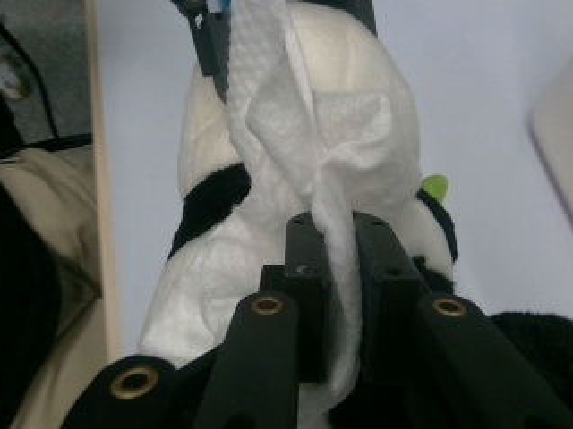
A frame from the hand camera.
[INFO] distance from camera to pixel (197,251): 12.7 cm.
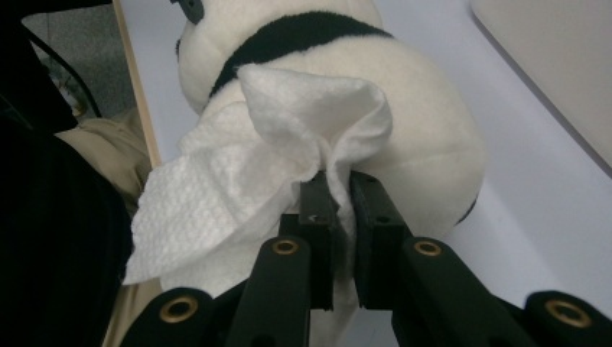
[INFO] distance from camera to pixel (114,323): 30.6 cm.
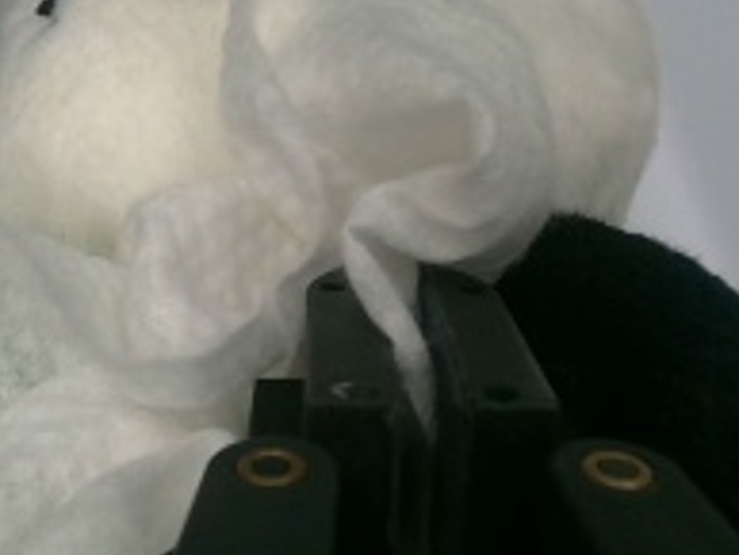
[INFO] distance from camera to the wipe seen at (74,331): 11.7 cm.
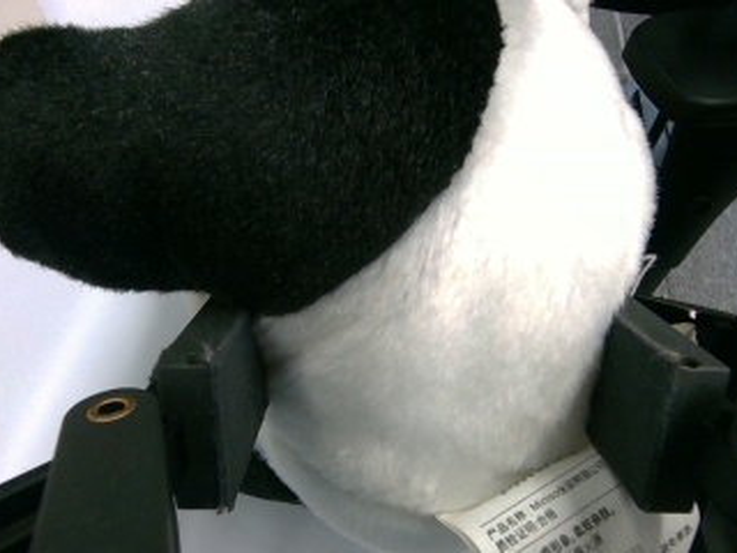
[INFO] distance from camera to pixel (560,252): 7.9 cm.
